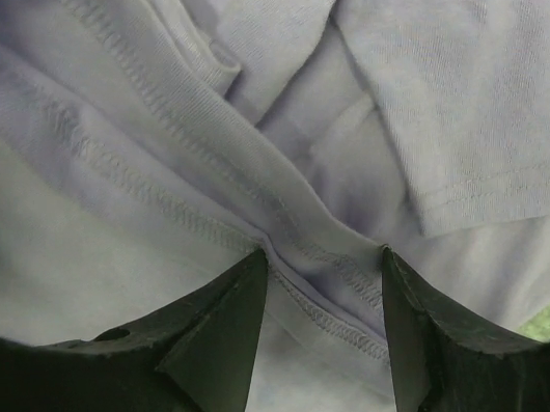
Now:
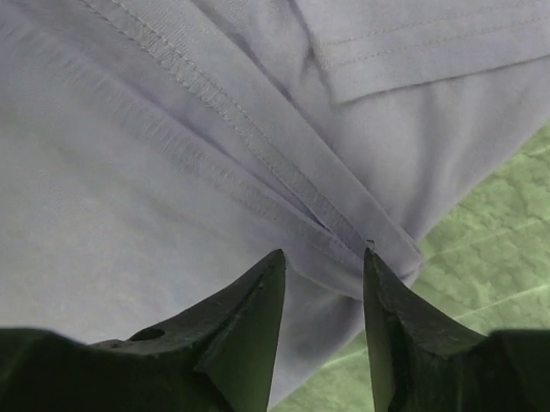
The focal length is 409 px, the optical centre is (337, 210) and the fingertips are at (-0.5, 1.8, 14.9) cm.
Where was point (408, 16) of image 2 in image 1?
[502, 166]
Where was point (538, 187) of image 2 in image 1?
out of view
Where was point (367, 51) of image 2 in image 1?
[462, 195]
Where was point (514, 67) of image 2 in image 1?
out of view
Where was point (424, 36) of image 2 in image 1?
[515, 183]
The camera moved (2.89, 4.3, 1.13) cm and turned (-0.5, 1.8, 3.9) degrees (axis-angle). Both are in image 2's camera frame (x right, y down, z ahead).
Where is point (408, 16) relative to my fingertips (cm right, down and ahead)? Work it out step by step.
Match in image 1: (502, 166)
Lens distortion: small
Without the rotation = (502, 166) rotated by (0.5, -1.8, -3.9) degrees = (484, 152)
Shift in y = 152 − 16 = 136 px
Pixels from centre = 152 − 210 = -58 px
Depth = (focal length × move down − pixels from centre × move ahead) / shift = (409 × 4.3 − (-58) × 1.13) / 136 = (1758.7 − (-65.54)) / 136 = 1824.24 / 136 = 13.4 cm
Right of the camera = (x − centre x) × depth / focal length = (408 − 337) × 13.4 / 409 = 2.3 cm
Down from the camera = (y − centre y) × depth / focal length = (16 − 210) × 13.4 / 409 = -6.4 cm
Offset = (right, down, depth) − fingertips = (2.3, -6.4, 13.4) − (-0.5, 1.8, 14.9) = (2.8, -8.2, -1.5) cm
Between the fingers? no
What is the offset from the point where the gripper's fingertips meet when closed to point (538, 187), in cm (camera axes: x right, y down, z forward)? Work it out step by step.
Match in image 1: out of view, so can't triangulate
Depth ≈ 17.7 cm
Right of the camera = (x − centre x) × depth / focal length = (538 − 337) × 17.7 / 409 = 8.7 cm
Down from the camera = (y − centre y) × depth / focal length = (187 − 210) × 17.7 / 409 = -1.0 cm
Offset = (right, down, depth) − fingertips = (8.7, -1.0, 17.7) − (-0.5, 1.8, 14.9) = (9.2, -2.8, 2.8) cm
Between the fingers? no
